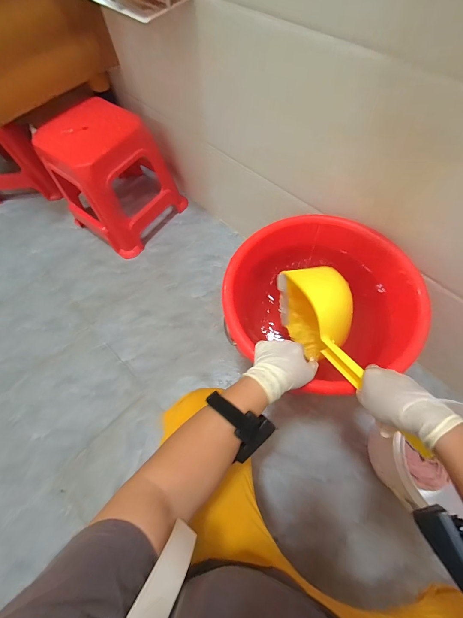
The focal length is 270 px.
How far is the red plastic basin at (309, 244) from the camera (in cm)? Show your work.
Endpoints: (222, 304), (430, 304)
True size ≈ 42.7 cm
Apparent size = 430 − 222 = 208 px
Distance = focal length × true size ÷ apparent size = 270 × 42.7 ÷ 208 = 55.4 cm
